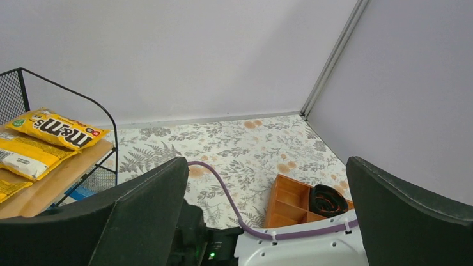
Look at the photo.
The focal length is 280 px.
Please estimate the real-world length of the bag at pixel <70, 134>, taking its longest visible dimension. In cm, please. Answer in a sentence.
The longest side of the bag at pixel <70, 134> is approximately 11.8 centimeters.
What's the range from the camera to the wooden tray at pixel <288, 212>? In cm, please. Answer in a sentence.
The camera sees the wooden tray at pixel <288, 212> at a depth of 66.7 centimeters.
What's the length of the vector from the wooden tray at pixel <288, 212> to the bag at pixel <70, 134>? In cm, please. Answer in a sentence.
The actual distance between the wooden tray at pixel <288, 212> and the bag at pixel <70, 134> is close to 47.3 centimeters.
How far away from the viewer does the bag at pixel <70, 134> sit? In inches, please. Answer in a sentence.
Along the camera's viewing axis, the bag at pixel <70, 134> is 16.4 inches out.
